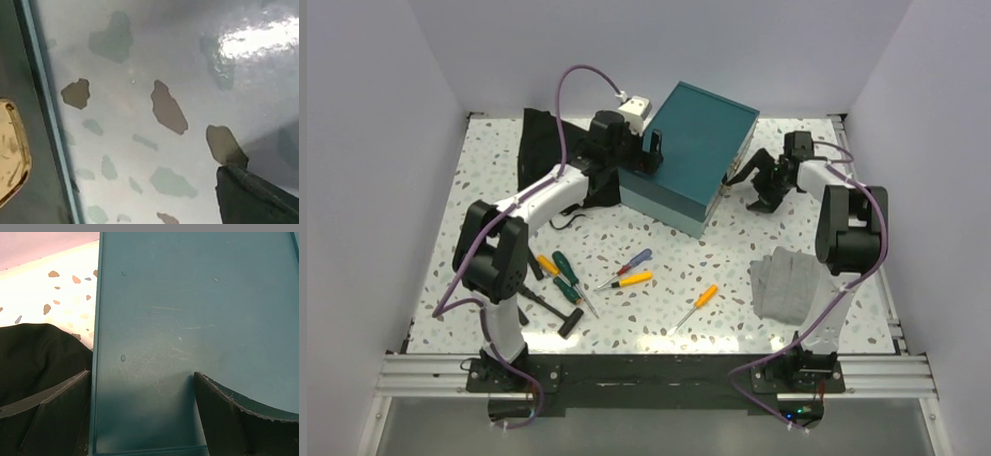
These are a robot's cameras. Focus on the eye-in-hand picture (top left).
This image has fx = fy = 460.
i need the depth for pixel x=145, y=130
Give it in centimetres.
The depth is 16.7 cm.
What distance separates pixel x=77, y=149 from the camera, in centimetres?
Depth: 19.7 cm.
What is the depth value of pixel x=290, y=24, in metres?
Approximately 0.116 m.
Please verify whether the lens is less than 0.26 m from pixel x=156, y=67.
Yes.
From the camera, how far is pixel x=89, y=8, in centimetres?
Around 14.6 cm.
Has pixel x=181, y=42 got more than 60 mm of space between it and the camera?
Yes.
